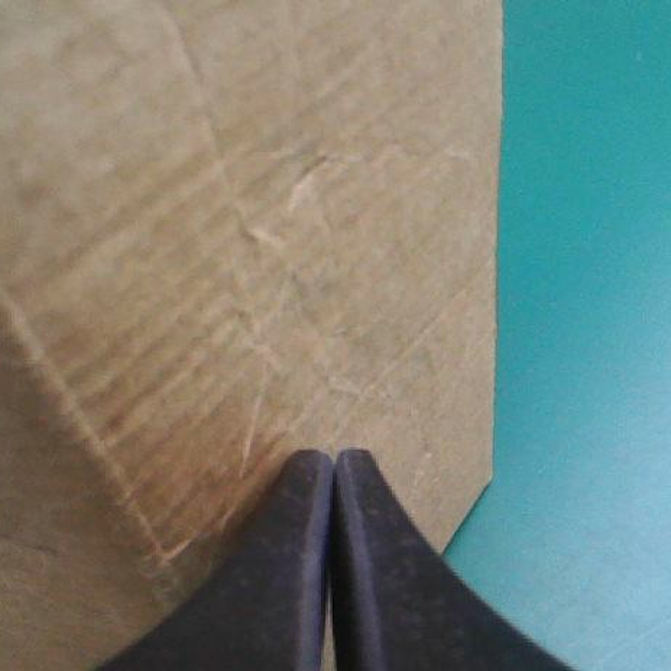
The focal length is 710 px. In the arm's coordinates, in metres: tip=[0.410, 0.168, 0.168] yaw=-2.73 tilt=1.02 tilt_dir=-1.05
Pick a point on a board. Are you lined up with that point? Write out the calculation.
Board: at (154, 289)
Where the gripper would land if lowered vertically: (383, 643)
Gap right in the picture ≈ -0.011 m
Gap up in the picture ≈ 0.002 m
Picture right, in the arm's axes = (cos(yaw), sin(yaw)) = (cos(-2.73), sin(-2.73)) = (-0.916, -0.400)
Picture up, in the arm's axes = (-sin(yaw), cos(yaw)) = (0.400, -0.916)
Move = gap right × picture right + gap up × picture up = -0.011 × (-0.916, -0.400) + 0.002 × (0.400, -0.916) = (0.011, 0.003) m
New position = tip + move = (0.410, 0.168) + (0.011, 0.003) = (0.421, 0.171) m
Distance to move = √(0.011² + 0.003²) = 0.011 m
Lined up (within 0.02 m)? 0.011 < 0.02, so yes
